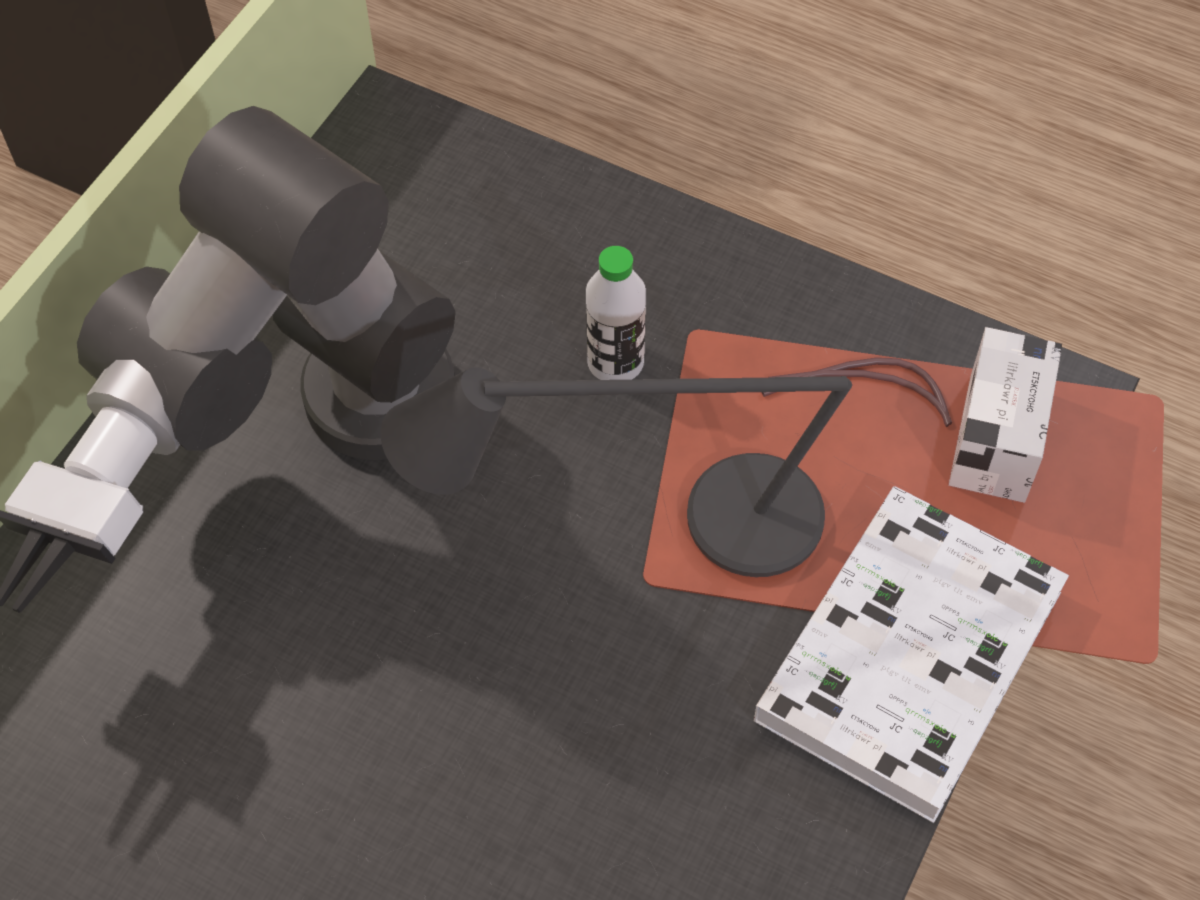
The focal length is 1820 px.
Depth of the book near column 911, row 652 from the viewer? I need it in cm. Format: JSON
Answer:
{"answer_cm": 155}
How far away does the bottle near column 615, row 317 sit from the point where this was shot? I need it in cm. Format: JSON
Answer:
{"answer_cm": 164}
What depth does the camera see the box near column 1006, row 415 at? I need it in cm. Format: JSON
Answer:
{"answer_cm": 161}
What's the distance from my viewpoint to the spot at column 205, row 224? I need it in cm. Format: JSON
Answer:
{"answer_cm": 140}
